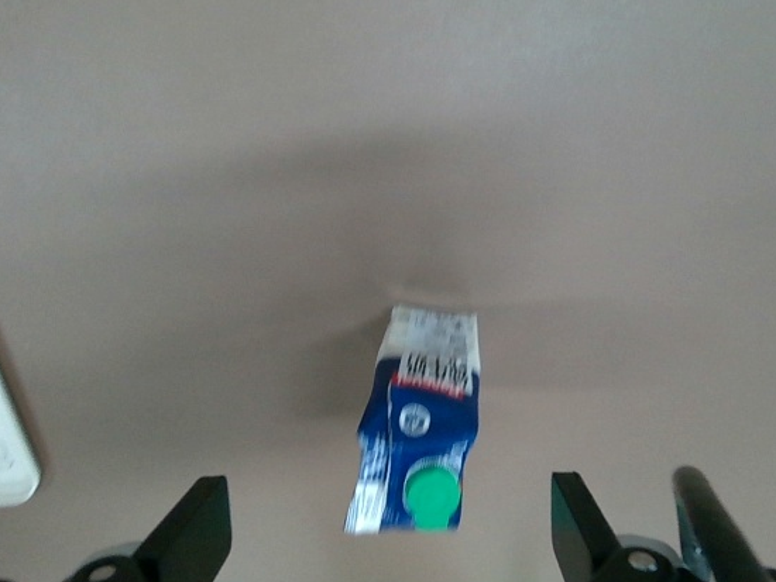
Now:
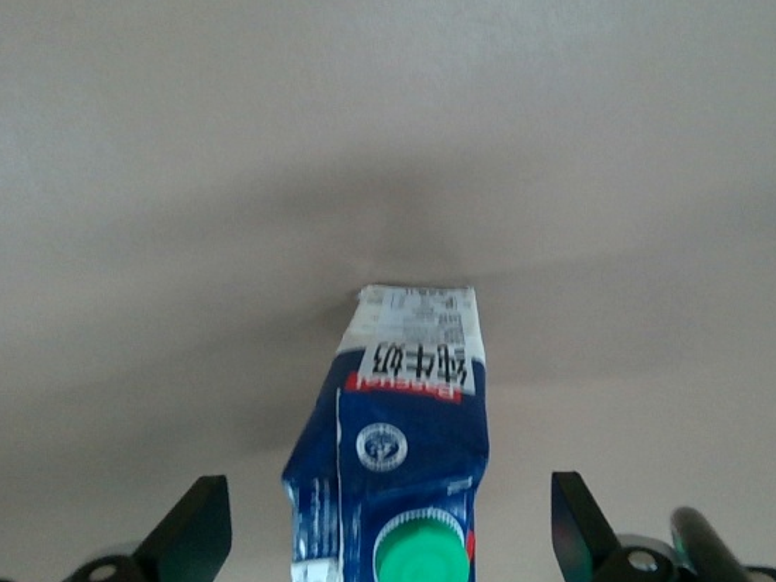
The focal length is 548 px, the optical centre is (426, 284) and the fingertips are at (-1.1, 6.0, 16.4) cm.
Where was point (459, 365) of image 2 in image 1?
[462, 374]
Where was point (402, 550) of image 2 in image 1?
[422, 482]
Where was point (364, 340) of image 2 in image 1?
[398, 350]
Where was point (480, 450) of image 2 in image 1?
[473, 426]
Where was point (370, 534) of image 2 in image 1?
[404, 472]
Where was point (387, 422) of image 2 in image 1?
[419, 403]
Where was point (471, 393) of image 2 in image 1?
[469, 395]
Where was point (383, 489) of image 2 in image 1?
[413, 446]
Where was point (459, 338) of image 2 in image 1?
[463, 354]
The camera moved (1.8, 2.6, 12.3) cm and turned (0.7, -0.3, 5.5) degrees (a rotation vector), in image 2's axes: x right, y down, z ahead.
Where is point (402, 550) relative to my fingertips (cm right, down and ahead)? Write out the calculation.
Same point in image 1: (422, 482)
Lens distortion: small
With the camera's turn undone = (422, 482) rotated by (-0.7, 0.3, -5.5) degrees = (444, 489)
Disparity in y = 489 − 550 = -61 px
Pixels from centre = 489 − 284 = 205 px
Depth = (focal length × move down − pixels from centre × move ahead) / disparity = (548 × 2.6 − 205 × 12.3) / (-61) = (1424.8 − 2521.5) / (-61) = -1096.7 / (-61) = 18.0 cm
Right of the camera = (x − centre x) × depth / focal length = (402 − 426) × 18.0 / 548 = -0.8 cm
Down from the camera = (y − centre y) × depth / focal length = (550 − 284) × 18.0 / 548 = 8.7 cm
From the fingertips = (right, down, depth) − fingertips = (-0.8, 8.7, 18.0) − (-1.1, 6.0, 16.4) = (0.3, 2.7, 1.6) cm
Would the fingertips close on that exact spot? no
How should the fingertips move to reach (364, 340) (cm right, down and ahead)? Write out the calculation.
Same point in image 1: (398, 350)
Lens distortion: small
With the camera's turn undone = (398, 350) rotated by (-0.7, 0.3, -5.5) degrees = (408, 359)
Disparity in x = 408 − 364 = 44 px
Pixels from centre = 408 − 426 = -18 px
Depth = (focal length × move right − pixels from centre × move ahead) / disparity = (548 × 1.8 − (-18) × 12.3) / 44 = (986.4 − (-221.4)) / 44 = 1207.8 / 44 = 27.4 cm
Right of the camera = (x − centre x) × depth / focal length = (364 − 426) × 27.4 / 548 = -3.1 cm
Down from the camera = (y − centre y) × depth / focal length = (340 − 284) × 27.4 / 548 = 2.8 cm
From the fingertips = (right, down, depth) − fingertips = (-3.1, 2.8, 27.4) − (-1.1, 6.0, 16.4) = (-2.0, -3.2, 11.0) cm
Would the fingertips close on that exact spot? no
